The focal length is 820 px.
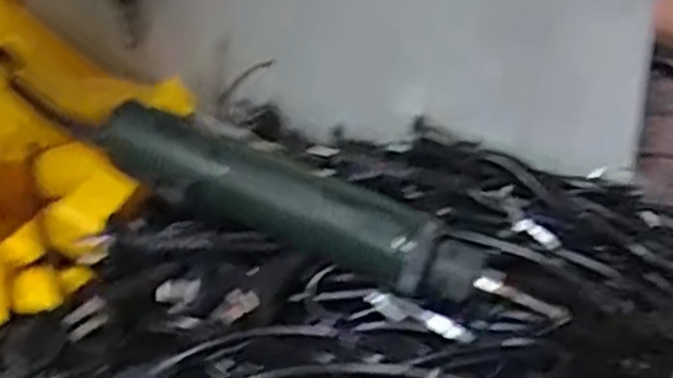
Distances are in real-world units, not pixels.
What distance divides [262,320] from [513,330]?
0.127 metres

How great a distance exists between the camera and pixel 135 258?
0.442 meters

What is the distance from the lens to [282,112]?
1.912 ft

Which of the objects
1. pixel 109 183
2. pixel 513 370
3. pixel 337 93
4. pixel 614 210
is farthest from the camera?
pixel 337 93

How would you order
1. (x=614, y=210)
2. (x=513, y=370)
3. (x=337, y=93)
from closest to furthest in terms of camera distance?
(x=513, y=370) < (x=614, y=210) < (x=337, y=93)

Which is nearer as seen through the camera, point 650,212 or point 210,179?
point 210,179

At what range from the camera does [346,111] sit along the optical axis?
22.49 inches

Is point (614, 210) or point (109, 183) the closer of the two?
point (109, 183)

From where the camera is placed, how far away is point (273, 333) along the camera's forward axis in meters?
0.412

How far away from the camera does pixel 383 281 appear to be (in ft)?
1.395

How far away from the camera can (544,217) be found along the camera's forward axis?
0.478 m

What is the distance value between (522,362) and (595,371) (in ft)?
0.132

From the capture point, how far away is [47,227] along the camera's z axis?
47.3 cm

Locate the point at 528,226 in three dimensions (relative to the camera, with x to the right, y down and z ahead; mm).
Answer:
(107, 21, 458)

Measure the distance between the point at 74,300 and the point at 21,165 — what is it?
119mm

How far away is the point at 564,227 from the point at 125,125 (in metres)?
0.255

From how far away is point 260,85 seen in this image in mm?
566

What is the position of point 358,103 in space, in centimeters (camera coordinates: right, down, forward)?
(1.5, -5.8, 55.9)

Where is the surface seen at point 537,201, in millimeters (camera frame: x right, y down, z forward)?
(120, 7, 492)

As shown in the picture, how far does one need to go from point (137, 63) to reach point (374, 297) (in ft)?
0.801

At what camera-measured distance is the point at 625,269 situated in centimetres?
46.4

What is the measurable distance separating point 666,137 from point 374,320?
0.671 m
